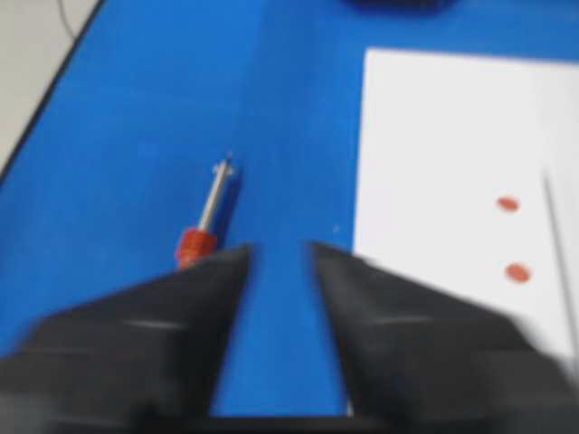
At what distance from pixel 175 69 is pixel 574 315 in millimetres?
311

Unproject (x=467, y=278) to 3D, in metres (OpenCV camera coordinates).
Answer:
(0.097, 0.029, 0.315)

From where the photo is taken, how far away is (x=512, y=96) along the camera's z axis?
39.8 cm

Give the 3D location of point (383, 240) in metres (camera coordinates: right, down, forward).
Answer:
(0.055, 0.009, 0.333)

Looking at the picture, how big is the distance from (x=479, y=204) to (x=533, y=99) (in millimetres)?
105

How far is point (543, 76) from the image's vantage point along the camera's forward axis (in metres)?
0.41

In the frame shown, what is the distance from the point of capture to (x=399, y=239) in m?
0.33

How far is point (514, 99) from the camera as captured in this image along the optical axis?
39.7 cm

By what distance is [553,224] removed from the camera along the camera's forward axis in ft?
1.09

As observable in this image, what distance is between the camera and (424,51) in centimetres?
43.3

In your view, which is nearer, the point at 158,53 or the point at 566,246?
the point at 566,246

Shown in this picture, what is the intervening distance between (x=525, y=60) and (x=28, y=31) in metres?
0.39

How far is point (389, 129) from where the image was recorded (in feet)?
1.27

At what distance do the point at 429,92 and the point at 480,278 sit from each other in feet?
0.50

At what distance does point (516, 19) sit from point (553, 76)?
0.219ft

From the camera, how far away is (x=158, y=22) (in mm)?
475

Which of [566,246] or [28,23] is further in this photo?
[28,23]

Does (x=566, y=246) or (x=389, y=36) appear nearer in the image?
(x=566, y=246)

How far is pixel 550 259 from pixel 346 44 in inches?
8.64

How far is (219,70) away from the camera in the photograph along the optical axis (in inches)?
16.89

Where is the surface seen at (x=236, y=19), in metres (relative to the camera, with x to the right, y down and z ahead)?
(-0.039, -0.165, 0.469)
